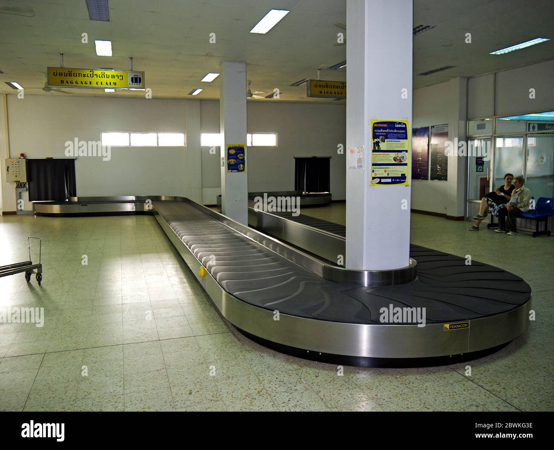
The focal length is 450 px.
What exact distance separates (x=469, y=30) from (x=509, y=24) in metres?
0.67

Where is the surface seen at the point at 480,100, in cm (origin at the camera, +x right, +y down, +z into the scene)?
(581, -355, 1291)

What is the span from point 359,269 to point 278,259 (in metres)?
1.59

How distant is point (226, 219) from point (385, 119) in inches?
244

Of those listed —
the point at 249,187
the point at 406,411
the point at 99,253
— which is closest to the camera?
the point at 406,411

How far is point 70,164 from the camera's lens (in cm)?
1700

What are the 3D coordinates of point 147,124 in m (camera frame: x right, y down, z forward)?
(-5.08, -3.93, 17.66)

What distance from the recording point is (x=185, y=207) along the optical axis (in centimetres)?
1480

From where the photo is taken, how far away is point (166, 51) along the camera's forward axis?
10.2 meters

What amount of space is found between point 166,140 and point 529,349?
52.8 ft

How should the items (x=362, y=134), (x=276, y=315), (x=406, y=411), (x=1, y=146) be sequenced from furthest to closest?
(x=1, y=146)
(x=362, y=134)
(x=276, y=315)
(x=406, y=411)

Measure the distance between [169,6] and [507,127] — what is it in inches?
361

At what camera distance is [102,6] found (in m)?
7.23

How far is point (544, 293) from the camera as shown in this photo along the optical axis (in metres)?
5.89

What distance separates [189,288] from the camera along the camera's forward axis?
6.47 metres

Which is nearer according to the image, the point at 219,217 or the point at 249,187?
the point at 219,217

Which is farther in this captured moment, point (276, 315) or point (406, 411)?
point (276, 315)

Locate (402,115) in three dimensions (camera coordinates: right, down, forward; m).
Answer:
(1.34, -1.16, 4.80)

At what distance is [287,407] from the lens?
10.4ft

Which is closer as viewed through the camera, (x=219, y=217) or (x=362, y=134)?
(x=362, y=134)

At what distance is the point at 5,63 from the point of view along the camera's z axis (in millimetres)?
11281

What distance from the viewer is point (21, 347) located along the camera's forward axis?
4.32 meters

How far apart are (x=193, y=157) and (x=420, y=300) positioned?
15.3 m
